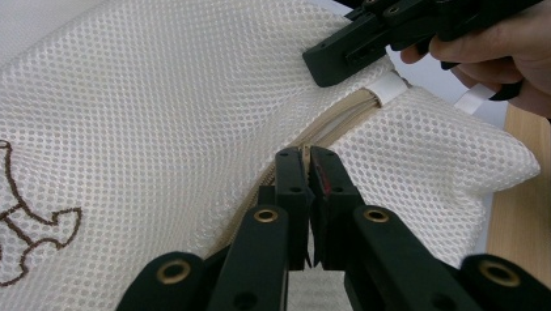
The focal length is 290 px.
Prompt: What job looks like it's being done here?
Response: Working the zipper on a mesh bag

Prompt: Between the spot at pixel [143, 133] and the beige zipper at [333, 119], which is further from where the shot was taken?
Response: The spot at pixel [143, 133].

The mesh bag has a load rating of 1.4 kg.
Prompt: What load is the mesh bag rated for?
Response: The mesh bag is rated for 1.4 kg.

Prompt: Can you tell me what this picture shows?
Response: A black gripper is at the beige zipper of a white mesh bag with brown stitching, while a hand holding another black gripper is at the upper right.

